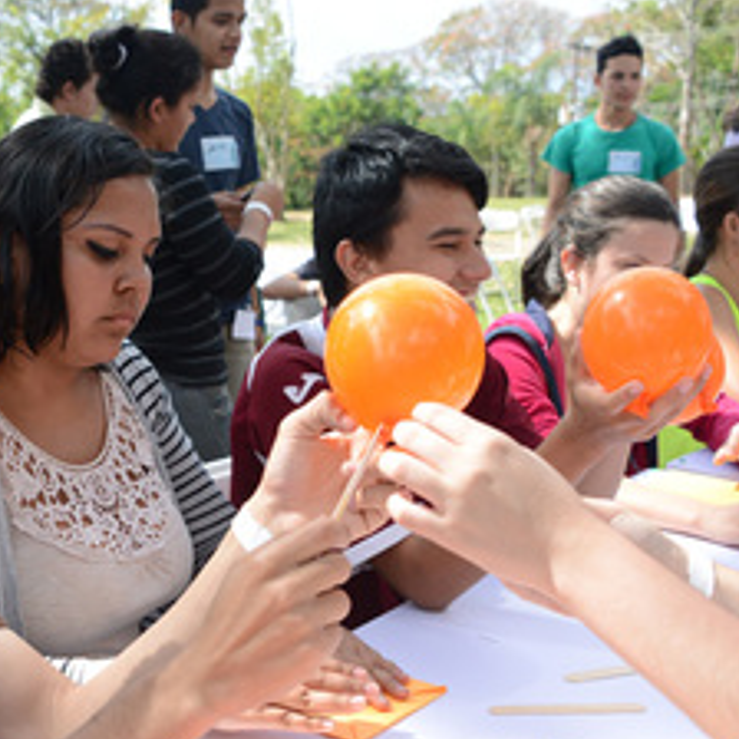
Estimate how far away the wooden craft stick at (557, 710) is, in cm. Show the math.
Edges: (488, 711), (645, 708)
Actual span ≈ 26.1 cm
Span in pixels = √((645 - 488)² + (711 - 708)²) = 157 px
Focal length ≈ 1030 px
Distance from the camera = focal length × actual span / span in pixels = 1030 × 26.1 / 157 = 171.2 cm
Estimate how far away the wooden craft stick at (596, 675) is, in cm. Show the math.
Edges: (564, 680), (632, 670)
Actual span ≈ 12.4 cm
Span in pixels = √((632 - 564)² + (680 - 670)²) = 69 px
Distance from the camera = focal length × actual span / span in pixels = 1030 × 12.4 / 69 = 185.1 cm
